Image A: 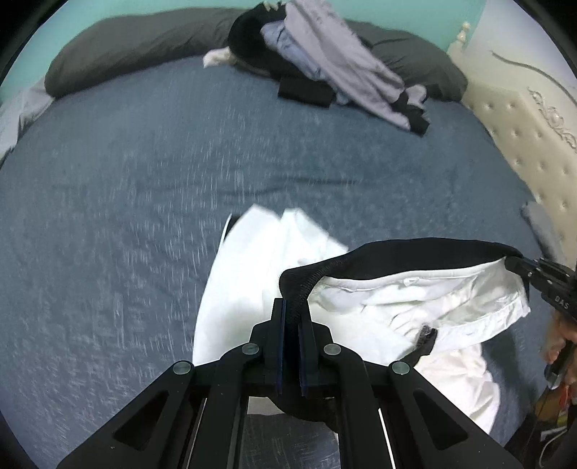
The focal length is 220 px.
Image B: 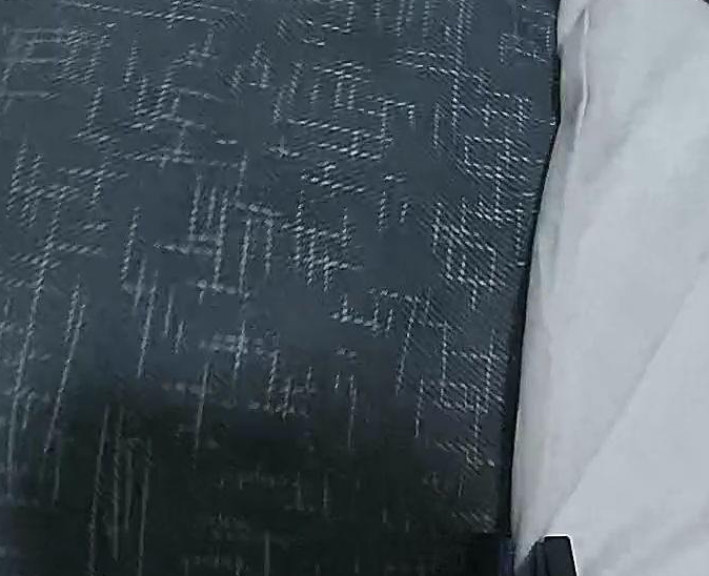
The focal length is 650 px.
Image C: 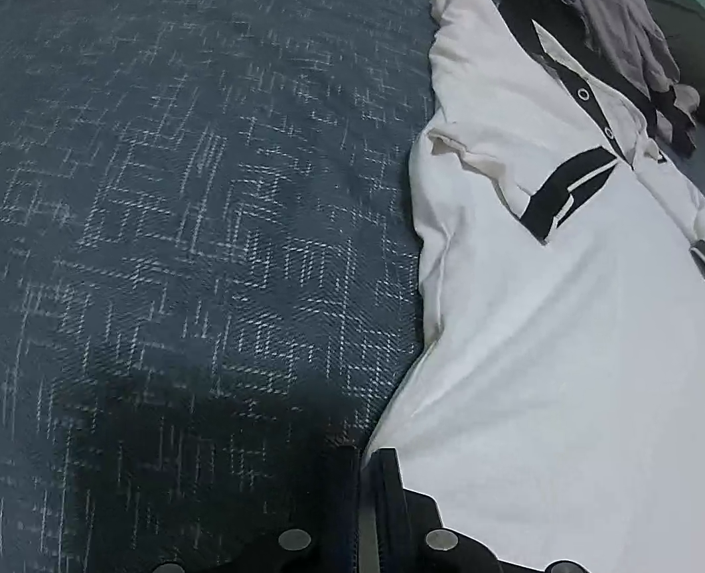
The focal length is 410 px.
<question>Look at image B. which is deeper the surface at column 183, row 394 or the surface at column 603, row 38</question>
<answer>The surface at column 603, row 38.</answer>
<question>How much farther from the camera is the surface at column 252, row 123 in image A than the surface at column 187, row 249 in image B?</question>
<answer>20.2 centimetres.</answer>
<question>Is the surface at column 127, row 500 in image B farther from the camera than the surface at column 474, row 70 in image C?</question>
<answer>No.</answer>
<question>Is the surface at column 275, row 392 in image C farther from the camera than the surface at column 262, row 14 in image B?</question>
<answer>No.</answer>
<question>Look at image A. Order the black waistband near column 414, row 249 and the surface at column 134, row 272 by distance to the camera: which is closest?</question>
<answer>The black waistband near column 414, row 249.</answer>
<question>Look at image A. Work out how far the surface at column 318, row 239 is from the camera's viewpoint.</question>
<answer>21.6 centimetres.</answer>
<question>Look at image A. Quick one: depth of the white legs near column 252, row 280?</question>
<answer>18.1 centimetres.</answer>
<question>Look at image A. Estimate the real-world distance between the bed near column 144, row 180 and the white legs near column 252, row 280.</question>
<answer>20.5 centimetres.</answer>
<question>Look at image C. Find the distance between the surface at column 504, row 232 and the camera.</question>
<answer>17.1 centimetres.</answer>
